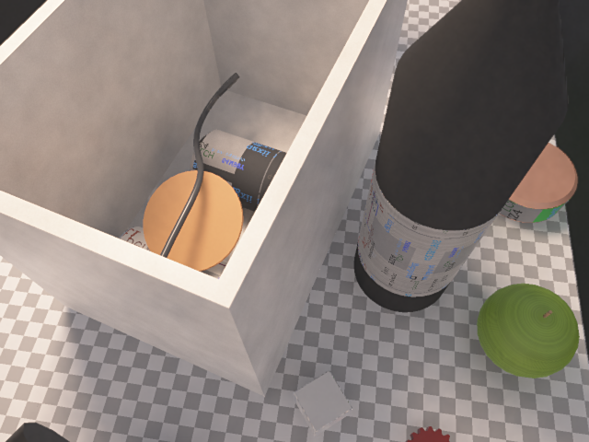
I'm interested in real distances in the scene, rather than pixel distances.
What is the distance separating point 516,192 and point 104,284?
0.365 meters

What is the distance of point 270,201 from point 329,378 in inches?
7.71

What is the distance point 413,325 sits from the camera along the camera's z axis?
426mm

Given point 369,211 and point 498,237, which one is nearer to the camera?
point 369,211

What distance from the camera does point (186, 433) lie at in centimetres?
38.6

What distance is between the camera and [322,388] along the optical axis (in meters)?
0.370

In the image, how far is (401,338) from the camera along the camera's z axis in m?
0.421

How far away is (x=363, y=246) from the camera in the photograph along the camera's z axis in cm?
39.0

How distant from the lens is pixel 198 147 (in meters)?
0.432

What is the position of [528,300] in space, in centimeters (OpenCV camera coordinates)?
(17.8, 6.0, 36.7)

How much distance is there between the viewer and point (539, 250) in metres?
0.460

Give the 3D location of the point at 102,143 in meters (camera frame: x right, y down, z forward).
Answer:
(-0.156, -0.063, 0.394)

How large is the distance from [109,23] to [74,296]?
203 millimetres

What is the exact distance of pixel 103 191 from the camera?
0.418 metres

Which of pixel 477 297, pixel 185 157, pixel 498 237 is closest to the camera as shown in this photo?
pixel 477 297

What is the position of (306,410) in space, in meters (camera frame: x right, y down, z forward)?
(0.009, 0.142, 0.362)

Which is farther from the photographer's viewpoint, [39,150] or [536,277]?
[536,277]

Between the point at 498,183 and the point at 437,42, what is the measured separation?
80mm

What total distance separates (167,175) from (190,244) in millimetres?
138

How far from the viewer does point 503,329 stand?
0.365m

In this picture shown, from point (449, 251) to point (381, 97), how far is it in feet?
0.593

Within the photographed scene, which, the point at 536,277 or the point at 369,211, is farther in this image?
the point at 536,277

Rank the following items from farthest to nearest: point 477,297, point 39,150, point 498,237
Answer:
point 498,237
point 477,297
point 39,150
